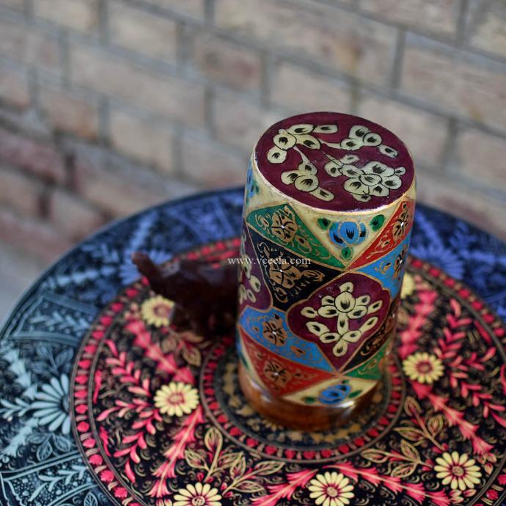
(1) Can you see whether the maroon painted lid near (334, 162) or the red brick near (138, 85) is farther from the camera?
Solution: the red brick
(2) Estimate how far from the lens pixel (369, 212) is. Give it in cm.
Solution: 81.2 cm
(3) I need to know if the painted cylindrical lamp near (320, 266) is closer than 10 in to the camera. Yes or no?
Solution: no
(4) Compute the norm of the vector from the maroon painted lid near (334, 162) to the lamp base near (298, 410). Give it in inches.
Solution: 8.0 in
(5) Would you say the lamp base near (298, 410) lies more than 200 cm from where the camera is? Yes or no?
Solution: no
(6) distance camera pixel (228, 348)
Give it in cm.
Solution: 101.9 cm
